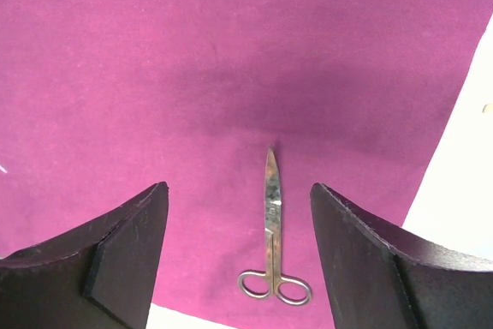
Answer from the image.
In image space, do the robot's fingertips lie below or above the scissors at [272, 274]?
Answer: In the picture, the robot's fingertips are above the scissors at [272, 274].
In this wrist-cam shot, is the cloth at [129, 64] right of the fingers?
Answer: no
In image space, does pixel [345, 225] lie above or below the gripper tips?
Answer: Pixel [345, 225] appears below the gripper tips in the shot.
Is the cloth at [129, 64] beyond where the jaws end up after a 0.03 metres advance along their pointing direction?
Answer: yes
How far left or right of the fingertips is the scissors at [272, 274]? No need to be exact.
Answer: Just about 0.02 metres right.
